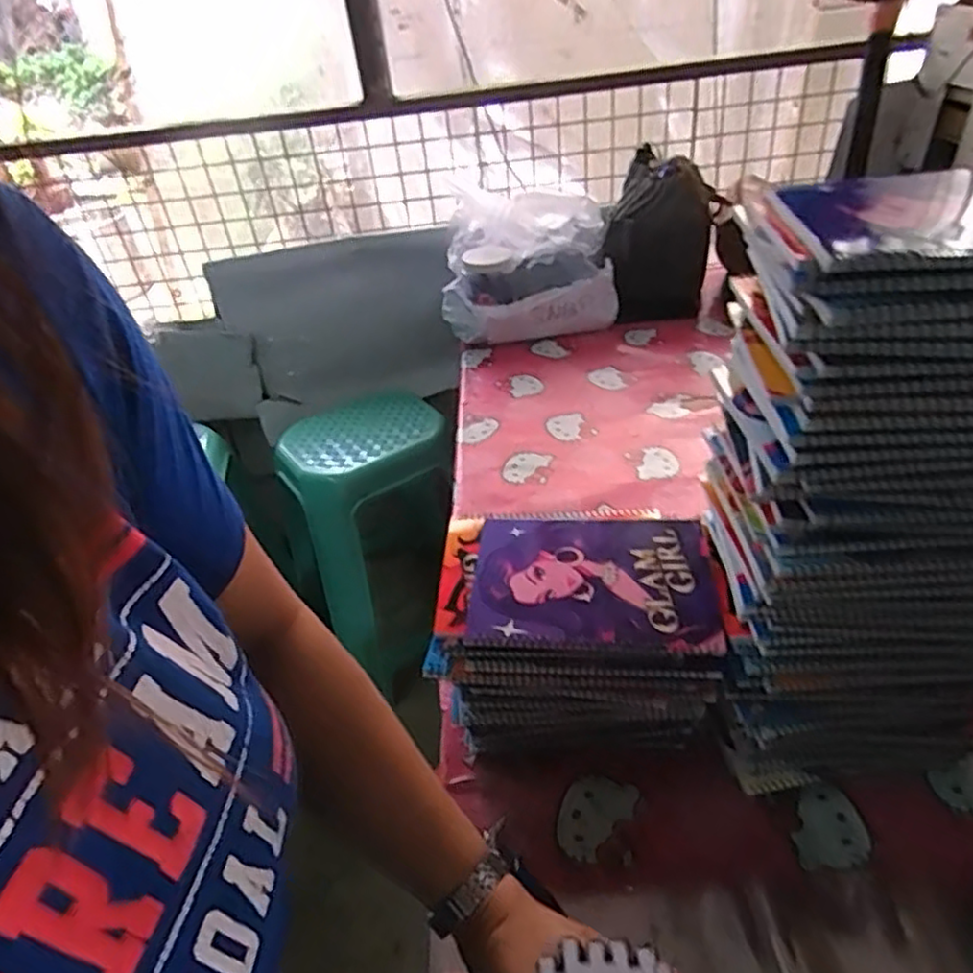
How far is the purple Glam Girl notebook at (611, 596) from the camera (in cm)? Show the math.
Edge pixels: (471, 586), (718, 594)
True span ≈ 21.1 cm
Span in the image = √((718 − 471)² + (594 − 586)²) = 247 px
Focal length ≈ 680 px
Distance from the camera = focal length × true span / span in the image = 680 × 21.1 / 247 = 58.1 cm
